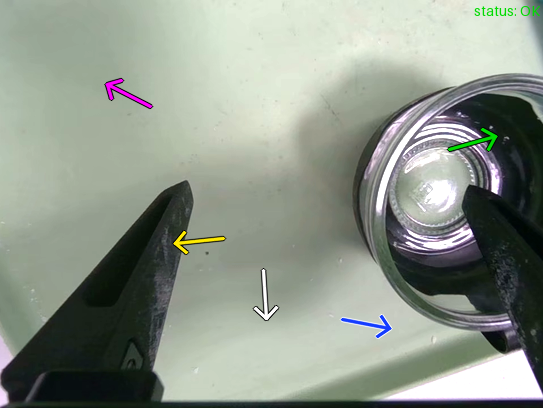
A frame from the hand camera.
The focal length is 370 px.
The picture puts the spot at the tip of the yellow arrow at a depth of eleven centimetres.
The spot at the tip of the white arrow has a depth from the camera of sixteen centimetres.
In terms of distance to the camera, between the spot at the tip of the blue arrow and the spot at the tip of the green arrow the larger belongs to the spot at the tip of the blue arrow.
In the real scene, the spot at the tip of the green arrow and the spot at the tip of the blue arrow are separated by nine centimetres, point to point.
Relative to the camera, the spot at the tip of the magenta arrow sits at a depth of fifteen centimetres.
